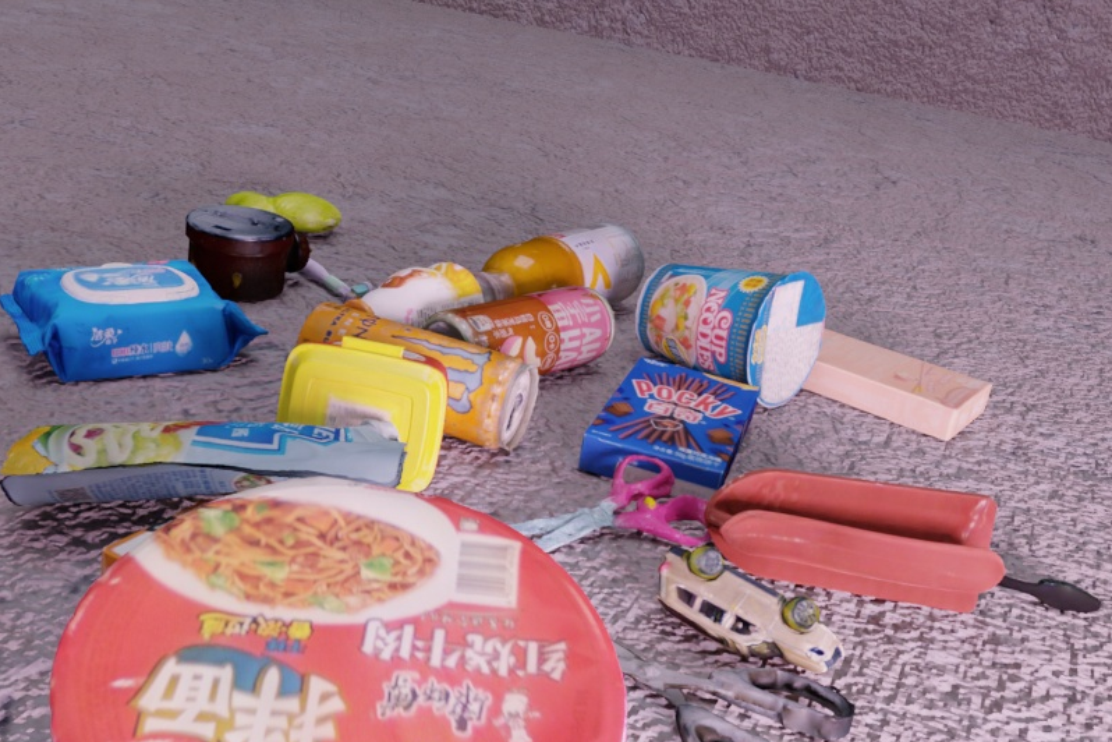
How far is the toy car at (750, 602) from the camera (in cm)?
60.2
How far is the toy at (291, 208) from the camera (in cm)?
113.9
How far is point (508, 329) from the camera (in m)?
0.850
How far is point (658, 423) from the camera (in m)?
0.804
